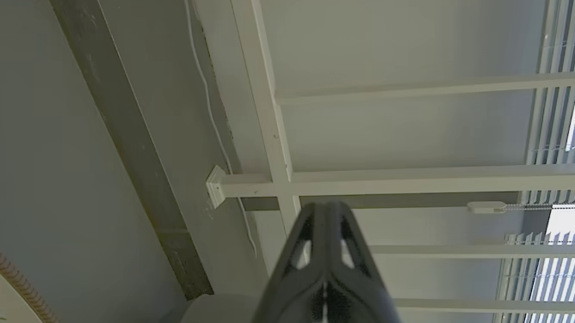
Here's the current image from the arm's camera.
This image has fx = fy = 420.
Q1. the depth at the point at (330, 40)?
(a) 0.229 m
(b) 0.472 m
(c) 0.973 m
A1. (c)

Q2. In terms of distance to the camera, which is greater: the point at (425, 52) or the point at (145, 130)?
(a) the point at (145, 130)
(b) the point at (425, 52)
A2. (b)

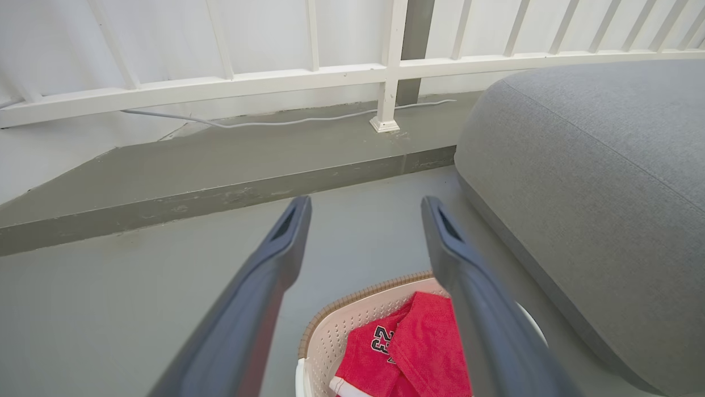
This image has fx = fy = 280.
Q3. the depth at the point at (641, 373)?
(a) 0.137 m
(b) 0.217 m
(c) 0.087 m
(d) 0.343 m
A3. (d)

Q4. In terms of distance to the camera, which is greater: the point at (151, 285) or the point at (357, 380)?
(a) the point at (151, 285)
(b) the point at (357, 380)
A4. (a)

